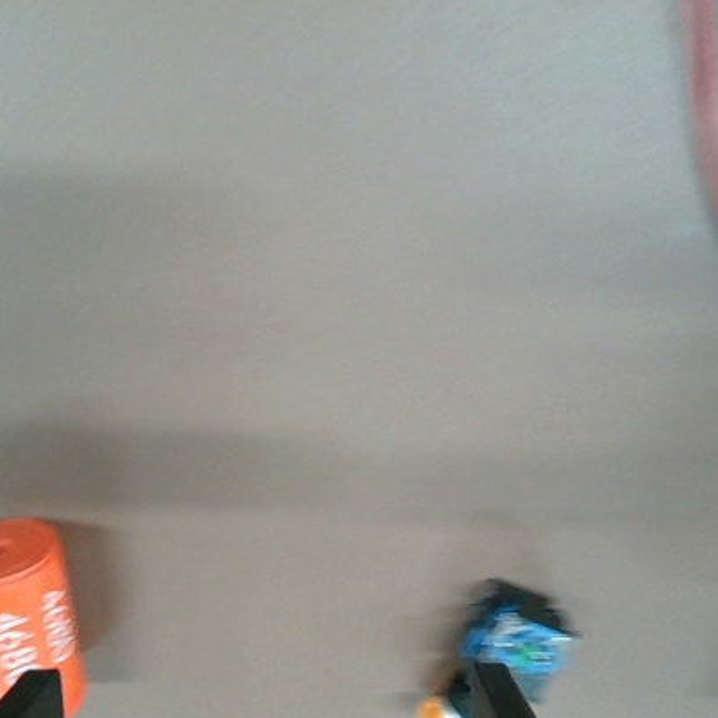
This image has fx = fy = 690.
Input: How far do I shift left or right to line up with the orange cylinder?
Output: Left: 108 millimetres
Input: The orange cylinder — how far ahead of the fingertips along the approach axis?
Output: Approx. 96 millimetres
